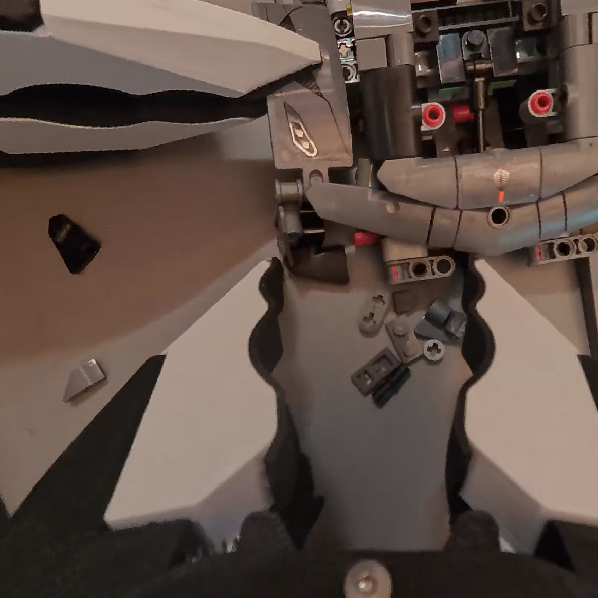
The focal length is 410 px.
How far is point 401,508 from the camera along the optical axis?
0.141 metres

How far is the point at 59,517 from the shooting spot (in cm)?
6.7

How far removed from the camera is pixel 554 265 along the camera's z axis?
0.456 feet

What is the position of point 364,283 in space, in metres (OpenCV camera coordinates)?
(0.026, -0.006, 0.152)

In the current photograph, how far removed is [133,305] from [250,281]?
6.8cm

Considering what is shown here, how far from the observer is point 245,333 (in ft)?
0.326

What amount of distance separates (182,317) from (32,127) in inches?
2.80

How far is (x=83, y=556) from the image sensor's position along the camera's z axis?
0.203ft

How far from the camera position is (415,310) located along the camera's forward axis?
14.7 centimetres

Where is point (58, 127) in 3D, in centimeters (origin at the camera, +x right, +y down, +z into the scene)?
(-6.7, -5.0, 13.5)

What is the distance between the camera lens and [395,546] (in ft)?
0.458

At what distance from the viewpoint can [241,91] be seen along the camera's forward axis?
0.120m

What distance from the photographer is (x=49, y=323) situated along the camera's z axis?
0.173 meters

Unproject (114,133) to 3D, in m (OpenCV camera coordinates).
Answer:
(-0.054, -0.051, 0.139)

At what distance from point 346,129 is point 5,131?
3.87 inches

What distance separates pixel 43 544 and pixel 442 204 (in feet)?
0.365

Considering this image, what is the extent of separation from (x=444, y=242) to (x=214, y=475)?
9.1cm

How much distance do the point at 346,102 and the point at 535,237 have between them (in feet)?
0.231
